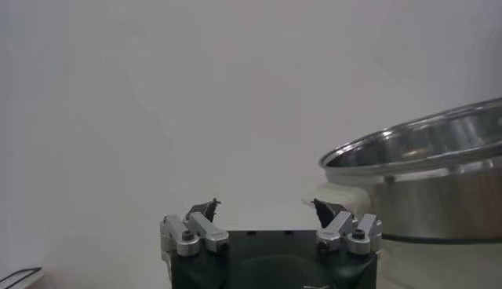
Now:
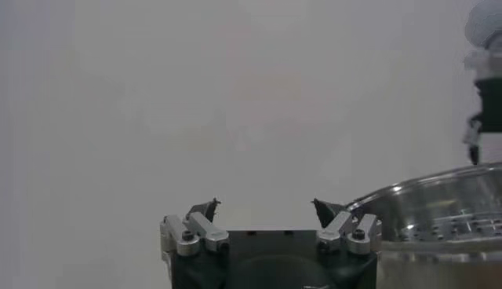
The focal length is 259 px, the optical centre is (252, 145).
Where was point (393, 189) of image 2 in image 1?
[382, 134]
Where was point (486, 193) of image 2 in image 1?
[472, 134]
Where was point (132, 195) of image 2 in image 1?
[119, 150]
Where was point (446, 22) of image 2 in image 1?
out of view
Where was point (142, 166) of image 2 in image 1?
[127, 121]
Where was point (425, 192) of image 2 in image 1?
[413, 136]
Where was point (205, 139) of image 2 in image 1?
[191, 92]
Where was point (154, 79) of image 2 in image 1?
[134, 27]
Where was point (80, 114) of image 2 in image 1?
[56, 65]
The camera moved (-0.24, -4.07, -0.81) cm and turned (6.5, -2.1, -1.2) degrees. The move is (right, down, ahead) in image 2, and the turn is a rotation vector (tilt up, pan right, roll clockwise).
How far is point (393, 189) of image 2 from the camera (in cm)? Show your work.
In image 1: (382, 134)
Lens distortion: small
Without the rotation = (382, 134) rotated by (-6.5, 2.1, 1.2) degrees = (394, 166)
Parallax in y = 166 - 189 = -23 px
Pixels from centre = 166 - 145 = 21 px
Depth = (focal length * move down - pixels from centre * move ahead) / parallax = (259 * (-4.07) - 21 * (-0.81)) / (-23) = (-1054.13 - (-17.01)) / (-23) = -1037.12 / (-23) = 45.1 cm
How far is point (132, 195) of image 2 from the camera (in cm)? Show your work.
In image 1: (119, 150)
Lens distortion: small
Without the rotation = (119, 150) rotated by (-6.5, 2.1, 1.2) degrees = (129, 177)
Parallax in y = 177 - 195 = -18 px
Pixels from centre = 177 - 145 = 32 px
Depth = (focal length * move down - pixels from centre * move ahead) / parallax = (259 * (-4.07) - 32 * (-0.81)) / (-18) = (-1054.13 - (-25.92)) / (-18) = -1028.21 / (-18) = 57.1 cm
